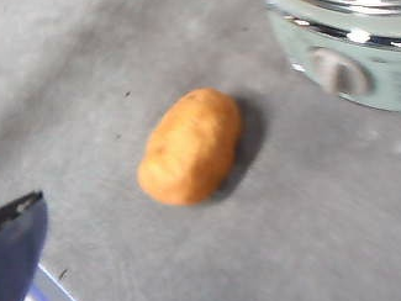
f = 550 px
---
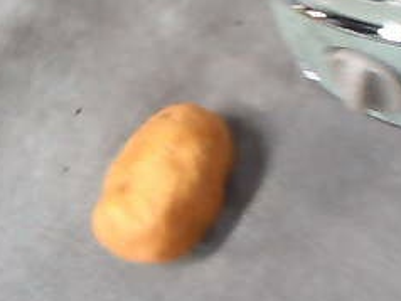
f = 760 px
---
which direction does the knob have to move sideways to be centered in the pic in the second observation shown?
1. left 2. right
1

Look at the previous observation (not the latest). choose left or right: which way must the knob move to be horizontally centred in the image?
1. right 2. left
2

